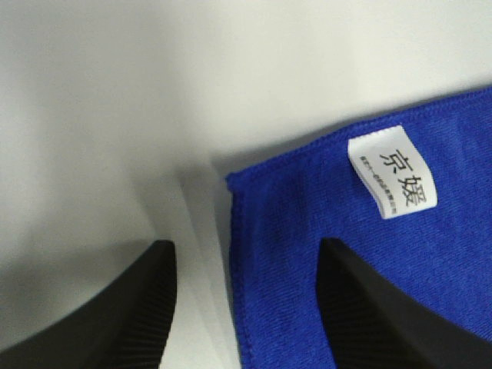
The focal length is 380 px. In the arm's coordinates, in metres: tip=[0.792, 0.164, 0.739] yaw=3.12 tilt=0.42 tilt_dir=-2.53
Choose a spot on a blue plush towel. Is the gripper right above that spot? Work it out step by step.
Blue plush towel: pixel (303, 196)
Going straight down, the gripper lands at: (232, 254)
Gap right in the image ≈ 0.029 m
Gap up in the image ≈ 0.020 m
Image right, in the arm's axes = (cos(yaw), sin(yaw)) = (cos(3.12), sin(3.12)) = (-1.000, 0.022)
Image up, in the arm's axes = (-sin(yaw), cos(yaw)) = (-0.022, -1.000)
Move = gap right × image right + gap up × image up = 0.029 × (-1.000, 0.022) + 0.020 × (-0.022, -1.000) = (-0.029, -0.019) m
New position = tip + move = (0.792, 0.164) + (-0.029, -0.019) = (0.763, 0.145) m
Length of the move = √((-0.029)² + (-0.019)²) = 0.035 m
Lined up (within 0.02 m)? 0.035 ≥ 0.02, so no
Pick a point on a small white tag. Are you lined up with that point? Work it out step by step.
Small white tag: pixel (385, 157)
Going straight down, the gripper lands at: (232, 254)
Gap right in the image ≈ 0.060 m
Gap up in the image ≈ 0.033 m
Image right, in the arm's axes = (cos(yaw), sin(yaw)) = (cos(3.12), sin(3.12)) = (-1.000, 0.022)
Image up, in the arm's axes = (-sin(yaw), cos(yaw)) = (-0.022, -1.000)
Move = gap right × image right + gap up × image up = 0.060 × (-1.000, 0.022) + 0.033 × (-0.022, -1.000) = (-0.061, -0.032) m
New position = tip + move = (0.792, 0.164) + (-0.061, -0.032) = (0.731, 0.132) m
Length of the move = √((-0.061)² + (-0.032)²) = 0.069 m
Lined up (within 0.02 m)? 0.069 ≥ 0.02, so no
